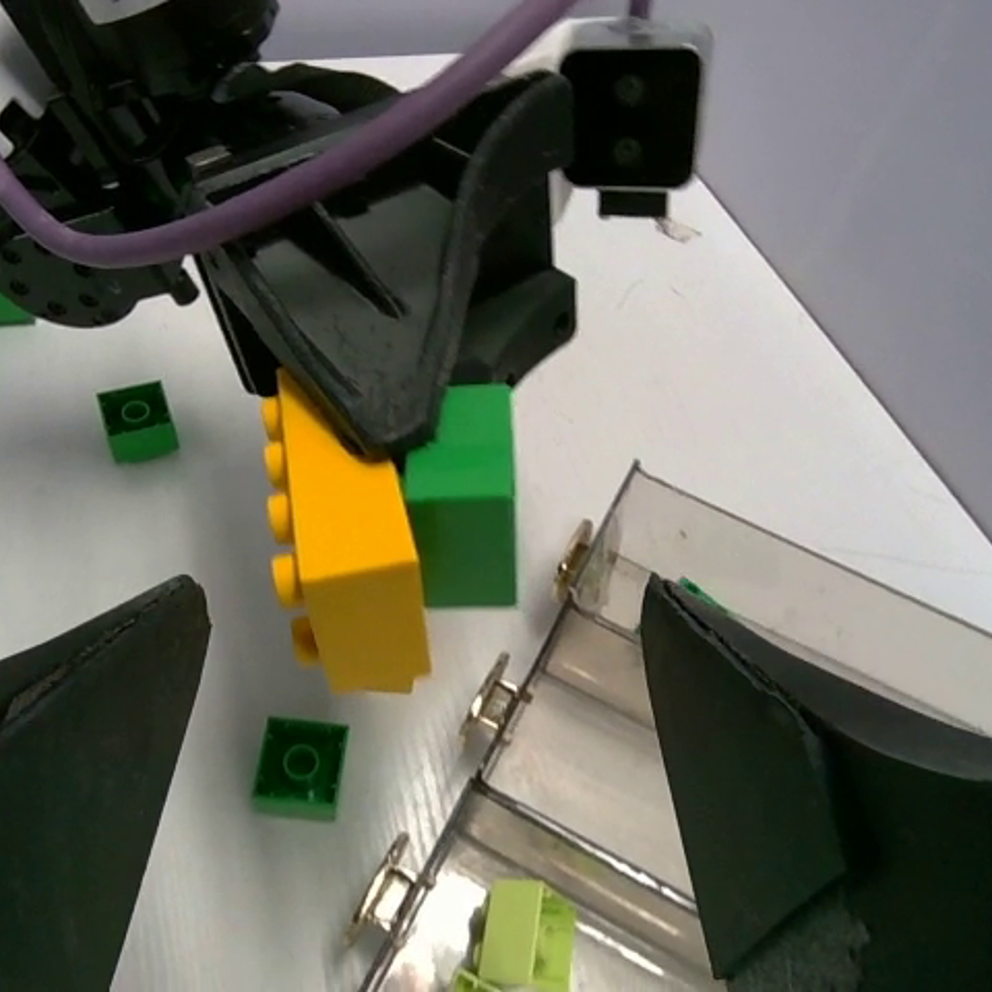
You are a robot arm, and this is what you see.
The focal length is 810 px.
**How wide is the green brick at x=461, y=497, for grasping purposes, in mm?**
18

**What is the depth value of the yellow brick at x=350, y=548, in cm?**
13

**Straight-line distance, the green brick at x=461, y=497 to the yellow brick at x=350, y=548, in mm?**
21

